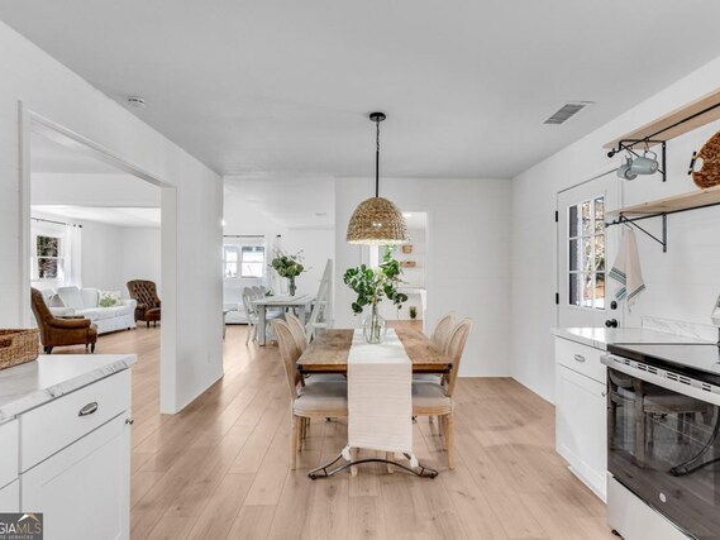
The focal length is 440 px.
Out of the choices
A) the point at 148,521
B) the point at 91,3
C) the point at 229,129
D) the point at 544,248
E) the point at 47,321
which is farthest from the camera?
the point at 47,321

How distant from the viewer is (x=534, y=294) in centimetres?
463

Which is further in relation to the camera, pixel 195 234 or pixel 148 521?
pixel 195 234

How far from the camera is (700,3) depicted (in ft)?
5.98

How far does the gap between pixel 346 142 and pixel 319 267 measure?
8111 mm

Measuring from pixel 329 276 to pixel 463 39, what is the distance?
4.82 meters

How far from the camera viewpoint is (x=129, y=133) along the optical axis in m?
3.20

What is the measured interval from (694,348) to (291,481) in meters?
2.29

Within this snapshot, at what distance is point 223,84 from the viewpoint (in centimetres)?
268

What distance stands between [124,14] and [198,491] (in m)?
2.50

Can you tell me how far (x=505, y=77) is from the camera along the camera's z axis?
8.43 ft

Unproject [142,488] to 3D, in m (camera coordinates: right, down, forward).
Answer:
(-1.28, 1.29, 2.61)

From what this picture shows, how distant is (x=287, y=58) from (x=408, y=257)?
9268 mm

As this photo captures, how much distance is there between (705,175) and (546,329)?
2452 millimetres

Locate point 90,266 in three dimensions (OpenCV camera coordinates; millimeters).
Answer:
(-6006, -85, 9905)

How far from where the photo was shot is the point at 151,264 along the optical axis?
434 inches

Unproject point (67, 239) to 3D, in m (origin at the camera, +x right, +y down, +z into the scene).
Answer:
(-6.14, -0.64, 9.34)

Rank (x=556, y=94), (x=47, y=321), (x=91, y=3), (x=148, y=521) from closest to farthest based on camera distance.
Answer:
(x=91, y=3) < (x=148, y=521) < (x=556, y=94) < (x=47, y=321)

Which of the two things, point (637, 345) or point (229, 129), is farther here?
point (229, 129)

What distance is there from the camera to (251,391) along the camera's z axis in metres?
4.69

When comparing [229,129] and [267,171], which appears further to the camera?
[267,171]

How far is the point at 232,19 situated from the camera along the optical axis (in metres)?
2.00

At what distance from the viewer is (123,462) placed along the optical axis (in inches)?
70.3
